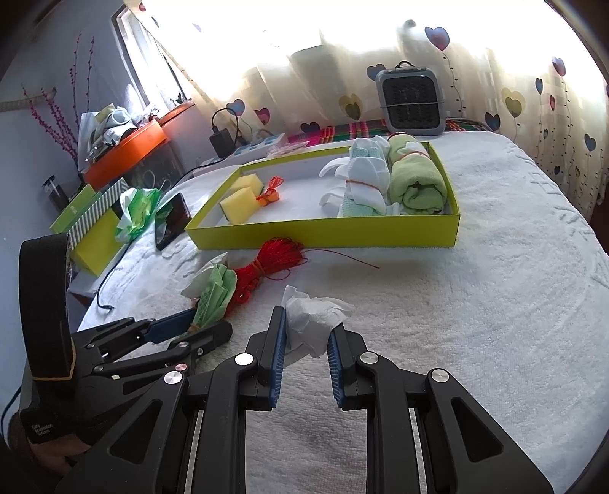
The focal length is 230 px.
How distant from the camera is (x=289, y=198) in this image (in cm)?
27.9

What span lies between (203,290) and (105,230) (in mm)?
445

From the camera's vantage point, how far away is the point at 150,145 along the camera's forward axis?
48.7 centimetres

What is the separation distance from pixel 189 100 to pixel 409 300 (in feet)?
2.378

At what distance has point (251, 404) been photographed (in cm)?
6.3

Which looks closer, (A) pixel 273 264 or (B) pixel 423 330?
(B) pixel 423 330

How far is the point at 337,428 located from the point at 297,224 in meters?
0.152

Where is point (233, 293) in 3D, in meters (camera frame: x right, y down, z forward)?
(-0.055, 0.031, 0.180)

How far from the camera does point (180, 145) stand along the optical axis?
60.8cm

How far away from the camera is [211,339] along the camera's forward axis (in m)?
0.150

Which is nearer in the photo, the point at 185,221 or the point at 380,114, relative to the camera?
the point at 185,221

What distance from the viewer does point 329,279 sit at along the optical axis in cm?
18.5

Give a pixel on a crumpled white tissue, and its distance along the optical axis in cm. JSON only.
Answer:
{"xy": [312, 311], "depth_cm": 10.1}

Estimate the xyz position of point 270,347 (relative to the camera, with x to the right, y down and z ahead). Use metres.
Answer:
(-0.012, 0.035, 0.083)

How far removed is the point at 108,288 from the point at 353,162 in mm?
425

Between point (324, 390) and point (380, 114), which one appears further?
point (380, 114)

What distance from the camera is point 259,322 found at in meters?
0.176

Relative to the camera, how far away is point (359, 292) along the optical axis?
0.167 meters
